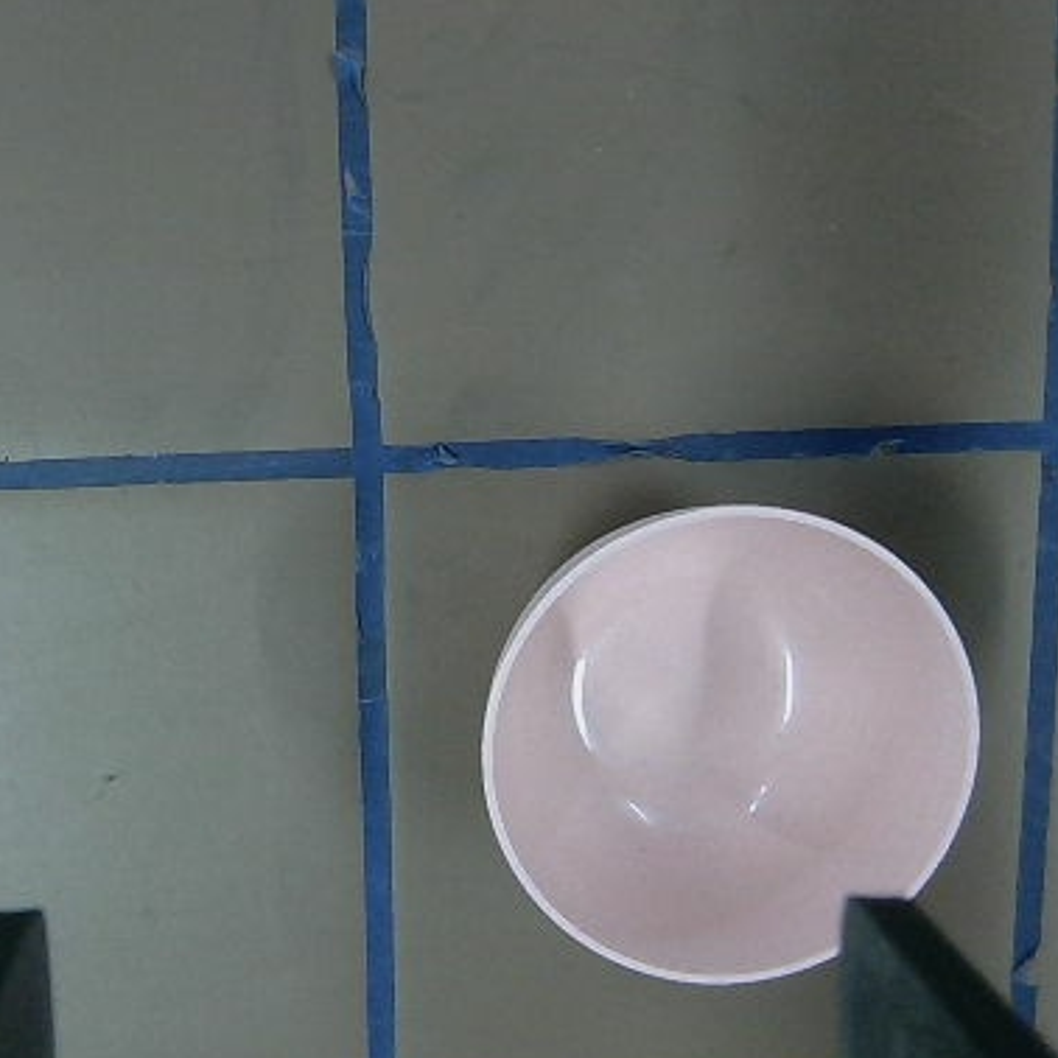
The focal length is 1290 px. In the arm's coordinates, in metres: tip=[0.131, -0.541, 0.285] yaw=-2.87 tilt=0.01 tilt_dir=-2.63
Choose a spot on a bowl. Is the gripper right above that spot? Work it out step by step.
Bowl: pixel (731, 748)
Going straight down, the gripper lands at: (366, 559)
Error right in the image ≈ 0.128 m
Error up in the image ≈ -0.070 m
Image right, in the arm's axes = (cos(yaw), sin(yaw)) = (cos(-2.87), sin(-2.87)) = (-0.963, -0.268)
Image up, in the arm's axes = (-sin(yaw), cos(yaw)) = (0.268, -0.963)
Move = error right * image right + error up * image up = 0.128 * (-0.963, -0.268) + (-0.070) * (0.268, -0.963) = (-0.142, 0.033) m
Goal = tip + move = (0.131, -0.541) + (-0.142, 0.033) = (-0.011, -0.508) m
Distance to move = sqrt((-0.142)^2 + 0.033^2) = 0.146 m
Lined up (within 0.02 m)? 0.146 >= 0.02, so no
